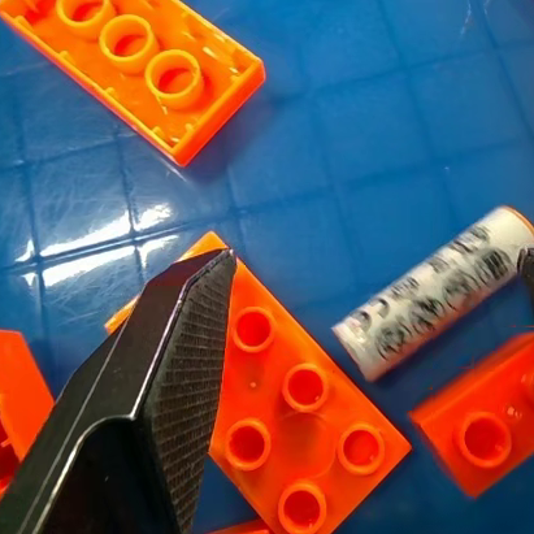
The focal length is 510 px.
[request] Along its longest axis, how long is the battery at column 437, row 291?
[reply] approximately 5.1 cm
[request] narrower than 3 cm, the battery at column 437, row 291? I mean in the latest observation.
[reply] yes
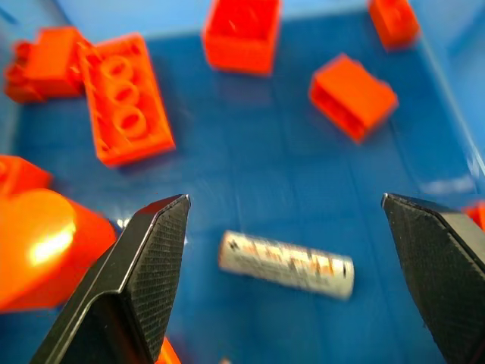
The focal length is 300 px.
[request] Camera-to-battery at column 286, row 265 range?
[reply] approximately 11.4 cm
